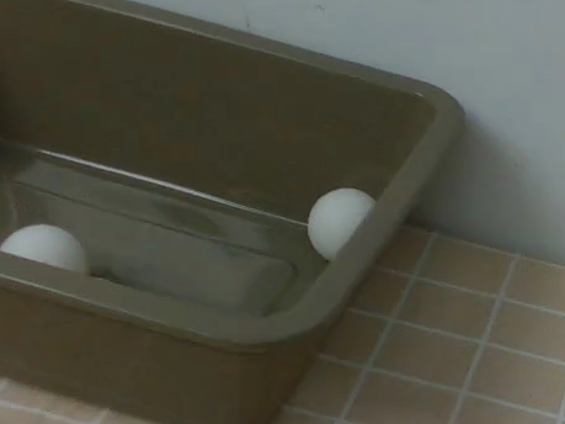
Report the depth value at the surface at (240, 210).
0.631 m
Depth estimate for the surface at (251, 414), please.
0.467 m
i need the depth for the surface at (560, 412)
0.503 m
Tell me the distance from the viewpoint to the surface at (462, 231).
0.624 m
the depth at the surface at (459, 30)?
0.564 m
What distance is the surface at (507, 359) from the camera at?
0.533 m
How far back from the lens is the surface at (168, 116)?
0.630 m
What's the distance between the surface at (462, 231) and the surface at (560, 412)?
0.149 m
